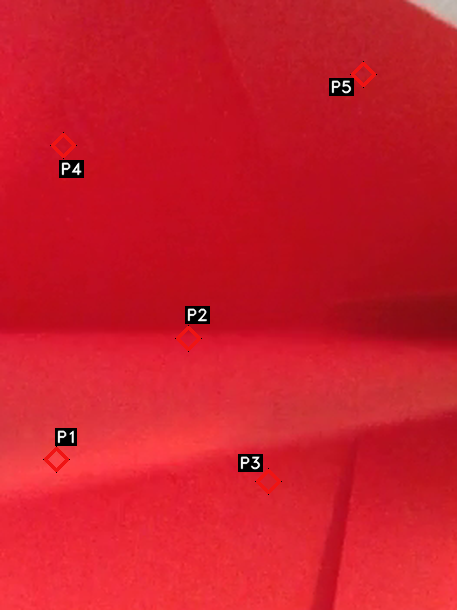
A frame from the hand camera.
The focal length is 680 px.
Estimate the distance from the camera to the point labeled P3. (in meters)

0.087

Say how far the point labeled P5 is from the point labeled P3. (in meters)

0.054

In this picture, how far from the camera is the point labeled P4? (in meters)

0.085

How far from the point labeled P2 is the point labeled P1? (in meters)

0.022

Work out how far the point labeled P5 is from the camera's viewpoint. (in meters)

0.089

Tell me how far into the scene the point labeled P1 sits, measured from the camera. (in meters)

0.085

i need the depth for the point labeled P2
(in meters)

0.086

